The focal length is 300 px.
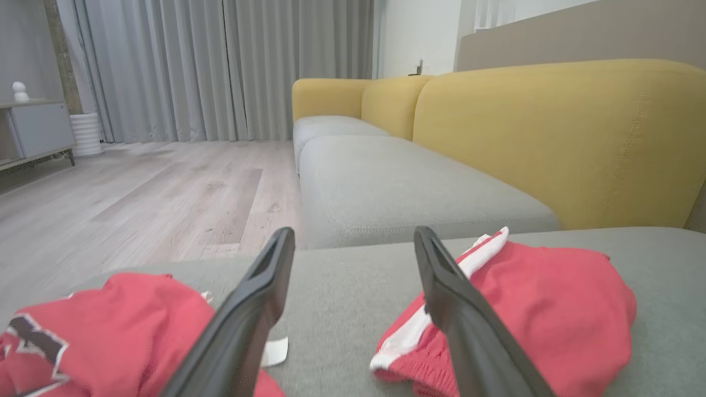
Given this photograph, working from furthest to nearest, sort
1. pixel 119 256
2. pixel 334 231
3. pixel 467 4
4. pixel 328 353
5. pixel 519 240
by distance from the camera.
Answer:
pixel 467 4, pixel 119 256, pixel 334 231, pixel 519 240, pixel 328 353

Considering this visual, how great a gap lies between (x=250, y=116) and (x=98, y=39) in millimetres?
1563

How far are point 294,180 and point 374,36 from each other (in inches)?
90.15

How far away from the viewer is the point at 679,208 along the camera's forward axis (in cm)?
65.8

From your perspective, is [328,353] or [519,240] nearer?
[328,353]

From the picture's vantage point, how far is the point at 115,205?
1.543 metres

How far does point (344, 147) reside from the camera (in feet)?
3.927

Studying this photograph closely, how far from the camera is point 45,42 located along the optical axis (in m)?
2.382

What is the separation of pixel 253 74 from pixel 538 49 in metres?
2.868

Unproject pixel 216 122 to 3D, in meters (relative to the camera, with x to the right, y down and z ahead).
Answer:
(-1.508, -0.838, 3.360)

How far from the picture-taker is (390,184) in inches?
29.25

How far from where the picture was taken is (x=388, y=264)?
14.96 inches

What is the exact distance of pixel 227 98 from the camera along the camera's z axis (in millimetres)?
3308

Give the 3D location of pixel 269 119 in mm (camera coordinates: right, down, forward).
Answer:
(-948, -902, 3470)

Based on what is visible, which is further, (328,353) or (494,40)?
(494,40)

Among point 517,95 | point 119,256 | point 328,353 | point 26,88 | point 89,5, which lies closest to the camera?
point 328,353

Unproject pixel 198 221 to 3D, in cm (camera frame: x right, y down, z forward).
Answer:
(-71.4, 10.6, 137.8)

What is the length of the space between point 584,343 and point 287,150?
2871 millimetres

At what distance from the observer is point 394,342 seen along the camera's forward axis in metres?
0.231

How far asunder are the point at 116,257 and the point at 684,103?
166.9 centimetres

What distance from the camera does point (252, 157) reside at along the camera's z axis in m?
2.612

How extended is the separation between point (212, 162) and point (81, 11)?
2085 millimetres

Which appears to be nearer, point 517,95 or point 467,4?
point 517,95
